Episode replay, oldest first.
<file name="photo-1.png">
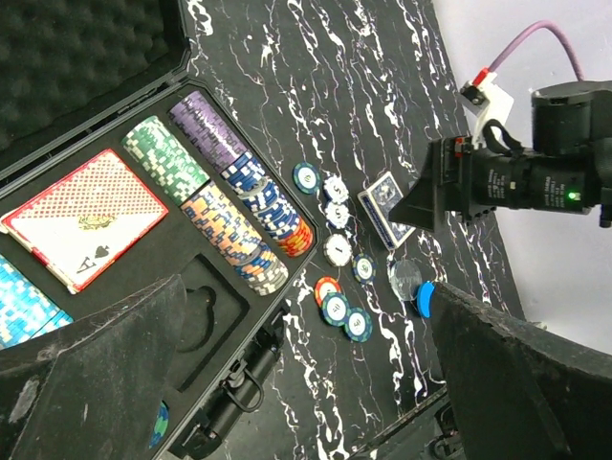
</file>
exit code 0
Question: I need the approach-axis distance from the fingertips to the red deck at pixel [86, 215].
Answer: 0.114 meters

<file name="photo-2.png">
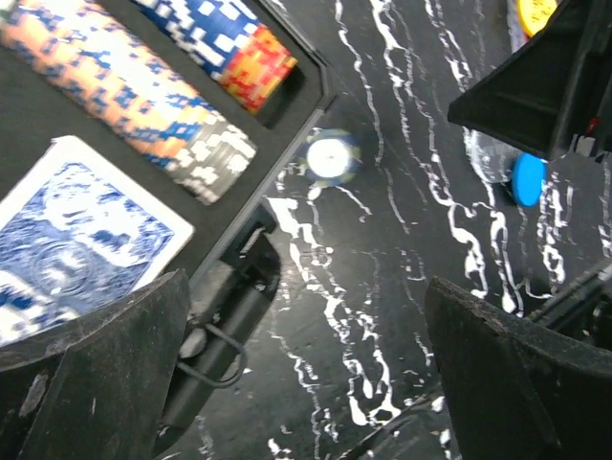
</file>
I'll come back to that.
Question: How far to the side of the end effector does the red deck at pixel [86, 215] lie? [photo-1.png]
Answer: 0.156 meters left

